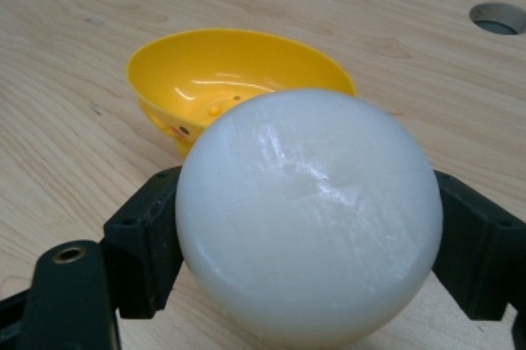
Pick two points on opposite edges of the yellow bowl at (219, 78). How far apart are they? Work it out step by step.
Real size ~ 9.6 cm
Opposite edges: (142, 107), (310, 48)
Size in the image = sqrt((310 - 142)**2 + (107 - 48)**2) = 178 px
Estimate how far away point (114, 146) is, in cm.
21.9
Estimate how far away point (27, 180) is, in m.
0.208
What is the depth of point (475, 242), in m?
0.071
